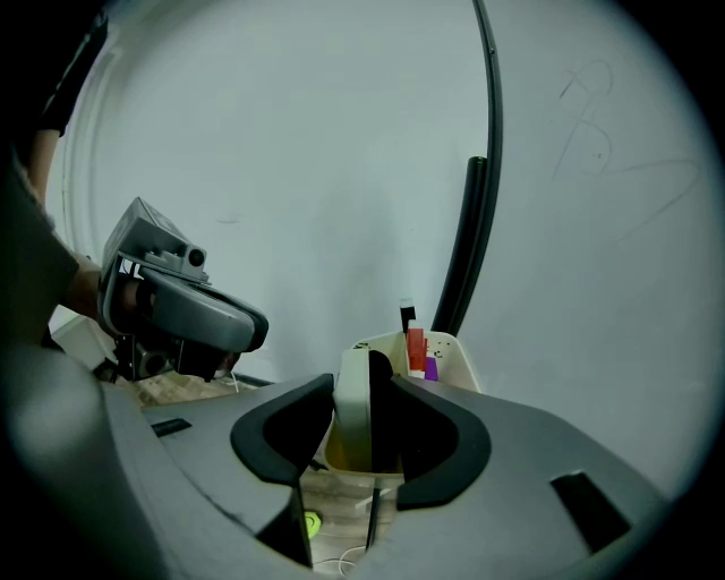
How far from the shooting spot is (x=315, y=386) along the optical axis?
8.0cm

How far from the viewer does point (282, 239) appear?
0.582m

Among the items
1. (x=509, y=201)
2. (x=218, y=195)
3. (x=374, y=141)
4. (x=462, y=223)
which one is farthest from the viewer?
(x=218, y=195)

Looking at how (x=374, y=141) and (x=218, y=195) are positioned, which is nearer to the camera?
(x=374, y=141)

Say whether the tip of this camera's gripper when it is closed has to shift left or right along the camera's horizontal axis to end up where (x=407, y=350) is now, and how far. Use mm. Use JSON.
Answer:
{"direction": "right", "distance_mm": 44}

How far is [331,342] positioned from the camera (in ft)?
2.450

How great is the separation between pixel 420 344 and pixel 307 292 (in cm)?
58.7

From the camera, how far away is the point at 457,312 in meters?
0.155

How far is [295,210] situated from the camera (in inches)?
21.22

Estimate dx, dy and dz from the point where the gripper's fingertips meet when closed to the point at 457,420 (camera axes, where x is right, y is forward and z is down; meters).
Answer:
(0.040, -0.060, -0.007)

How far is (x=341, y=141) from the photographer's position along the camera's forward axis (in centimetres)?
44.1

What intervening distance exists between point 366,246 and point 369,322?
304 millimetres

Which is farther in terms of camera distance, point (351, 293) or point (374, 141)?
point (351, 293)

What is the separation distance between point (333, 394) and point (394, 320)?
0.609m

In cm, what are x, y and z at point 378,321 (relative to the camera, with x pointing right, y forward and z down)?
(6.5, 68.2, 12.9)

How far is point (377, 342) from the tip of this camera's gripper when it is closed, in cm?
6.6

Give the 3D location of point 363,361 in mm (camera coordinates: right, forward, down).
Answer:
(0, 101, 45)

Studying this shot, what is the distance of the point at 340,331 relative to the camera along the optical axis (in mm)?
717

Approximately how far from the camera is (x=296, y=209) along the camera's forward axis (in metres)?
0.537

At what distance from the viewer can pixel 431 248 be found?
55.4cm

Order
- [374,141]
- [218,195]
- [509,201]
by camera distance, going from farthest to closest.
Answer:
[218,195] > [374,141] > [509,201]

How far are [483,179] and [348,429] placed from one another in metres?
0.207

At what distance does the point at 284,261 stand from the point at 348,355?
23.73 inches

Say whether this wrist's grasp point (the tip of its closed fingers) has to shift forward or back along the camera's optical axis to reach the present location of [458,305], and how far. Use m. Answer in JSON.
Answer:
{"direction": "forward", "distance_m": 0.047}

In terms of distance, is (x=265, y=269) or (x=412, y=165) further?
(x=265, y=269)

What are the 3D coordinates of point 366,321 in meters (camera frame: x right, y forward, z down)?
(0.014, 0.687, 0.129)

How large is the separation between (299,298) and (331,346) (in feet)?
0.863
